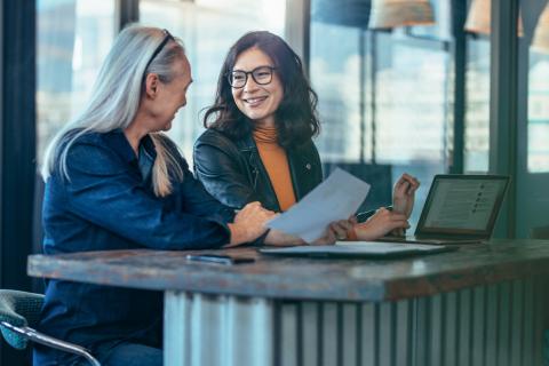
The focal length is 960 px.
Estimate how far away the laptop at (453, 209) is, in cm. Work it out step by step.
Edges: (383, 239), (509, 178)
Real size across the line of sight ≈ 41.1 cm
Apparent size = √((509 − 383)² + (239 − 178)²) = 140 px
Distance = focal length × real size / apparent size = 960 × 41.1 / 140 = 281.8 cm
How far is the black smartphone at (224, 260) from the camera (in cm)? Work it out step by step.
Edges: (186, 257), (254, 261)
Real size across the line of sight ≈ 14.3 cm
Apparent size = √((254 − 186)² + (261 − 257)²) = 68 px
Distance = focal length × real size / apparent size = 960 × 14.3 / 68 = 201.9 cm
